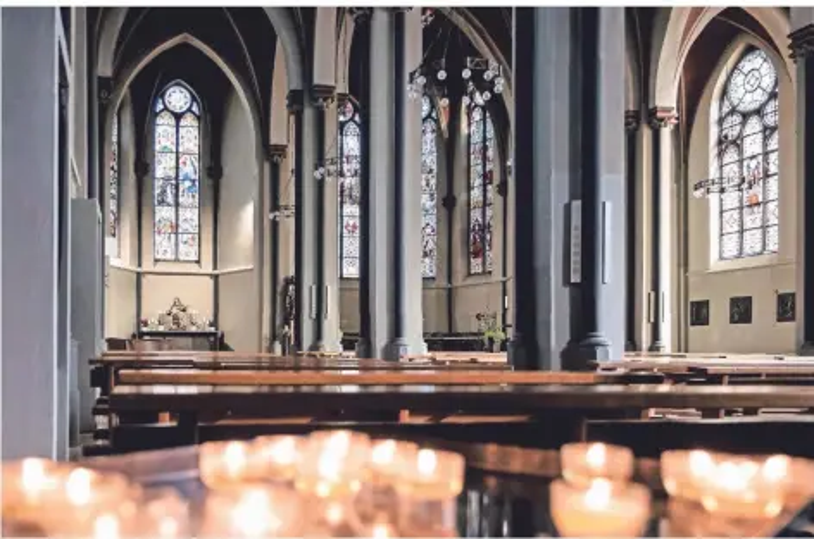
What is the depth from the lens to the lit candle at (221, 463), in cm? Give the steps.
Edges: (198, 463), (248, 463)
Actual span parallel to the image plane ≈ 6.0 cm
Apparent span = 248 - 198 = 50 px
Focal length ≈ 1040 px
Distance from the camera = focal length · actual span / apparent span = 1040 · 6.0 / 50 = 124.8 cm
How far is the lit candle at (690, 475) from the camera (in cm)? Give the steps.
Edges: (660, 466), (714, 466)
Actual span parallel to the image plane ≈ 6.3 cm
Apparent span = 714 - 660 = 54 px
Distance from the camera = focal length · actual span / apparent span = 1040 · 6.3 / 54 = 121.3 cm
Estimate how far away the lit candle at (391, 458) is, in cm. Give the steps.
Edges: (371, 449), (418, 449)
Actual span parallel to the image plane ≈ 5.8 cm
Apparent span = 418 - 371 = 47 px
Distance from the camera = focal length · actual span / apparent span = 1040 · 5.8 / 47 = 128.3 cm
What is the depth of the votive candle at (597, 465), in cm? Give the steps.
Edges: (560, 465), (634, 462)
Actual span parallel to the image plane ≈ 9.3 cm
Apparent span = √((634 - 560)² + (465 - 462)²) = 74 px
Distance from the camera = focal length · actual span / apparent span = 1040 · 9.3 / 74 = 130.7 cm
